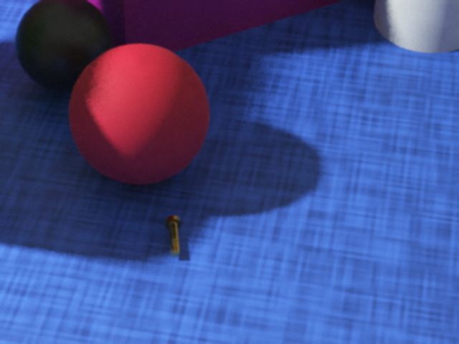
For this image, determine the depth of the ball at (139, 114).
51.8 centimeters
What's the z-distance of the bolt at (173, 228) from the camera?
53.6 centimeters
Okay, how far behind the surface at (422, 312) does the surface at (24, 56) sit?
8.0 centimeters
Pick the nearer of the surface at (424, 80) and the surface at (145, 178).
the surface at (145, 178)
In this photo, does the surface at (428, 130) lie less than 25 centimeters from the point the shot was taken from? True or false?
false
I'd like to know the distance between the surface at (422, 312) and the bolt at (173, 228).
12.0 centimeters
camera to the surface at (288, 111) distance pls
60.5 centimeters
What distance is the surface at (213, 94) from the camera at?
61.4 centimeters
